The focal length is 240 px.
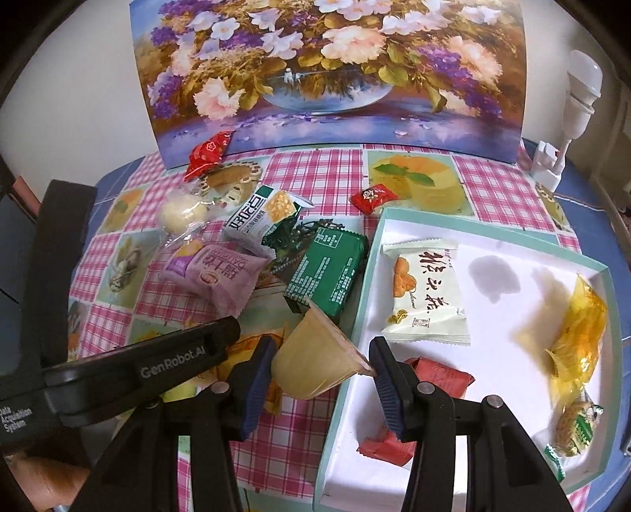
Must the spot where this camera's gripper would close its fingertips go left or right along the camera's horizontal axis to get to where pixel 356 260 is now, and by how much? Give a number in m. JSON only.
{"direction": "right", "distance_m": 0.027}

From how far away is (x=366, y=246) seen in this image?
191mm

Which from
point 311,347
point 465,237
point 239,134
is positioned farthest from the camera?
point 239,134

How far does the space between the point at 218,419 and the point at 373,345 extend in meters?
0.075

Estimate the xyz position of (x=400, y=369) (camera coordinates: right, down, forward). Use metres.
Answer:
(0.032, 0.036, 0.087)

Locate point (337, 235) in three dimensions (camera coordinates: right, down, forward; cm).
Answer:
(1.4, -3.4, 19.3)

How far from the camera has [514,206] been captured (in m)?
0.211

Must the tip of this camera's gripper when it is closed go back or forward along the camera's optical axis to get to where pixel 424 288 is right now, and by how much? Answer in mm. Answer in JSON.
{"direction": "forward", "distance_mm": 33}

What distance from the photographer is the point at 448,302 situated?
156 millimetres

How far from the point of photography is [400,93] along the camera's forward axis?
0.746ft

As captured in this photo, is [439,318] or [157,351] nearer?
[157,351]

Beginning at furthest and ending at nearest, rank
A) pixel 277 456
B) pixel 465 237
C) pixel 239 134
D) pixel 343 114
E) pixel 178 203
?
pixel 239 134, pixel 343 114, pixel 178 203, pixel 465 237, pixel 277 456

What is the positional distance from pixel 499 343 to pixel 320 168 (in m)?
0.267

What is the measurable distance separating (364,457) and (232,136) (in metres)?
0.414

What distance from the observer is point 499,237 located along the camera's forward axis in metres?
0.174

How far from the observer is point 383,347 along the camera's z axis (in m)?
0.103

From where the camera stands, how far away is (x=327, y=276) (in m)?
0.176

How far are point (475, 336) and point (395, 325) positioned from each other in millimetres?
71

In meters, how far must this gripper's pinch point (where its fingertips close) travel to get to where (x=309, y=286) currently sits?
0.054

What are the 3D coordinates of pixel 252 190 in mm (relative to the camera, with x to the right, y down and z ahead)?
(-83, -106, 274)

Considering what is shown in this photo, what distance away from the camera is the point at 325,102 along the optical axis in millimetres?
256

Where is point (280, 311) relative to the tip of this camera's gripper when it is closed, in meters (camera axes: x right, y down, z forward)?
(-0.033, -0.009, 0.066)

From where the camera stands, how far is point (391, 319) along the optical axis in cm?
16.1

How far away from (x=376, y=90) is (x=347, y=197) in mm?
157

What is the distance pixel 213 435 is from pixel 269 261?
16.2cm

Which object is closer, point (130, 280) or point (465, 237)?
point (465, 237)

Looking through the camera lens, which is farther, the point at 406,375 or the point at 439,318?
the point at 439,318
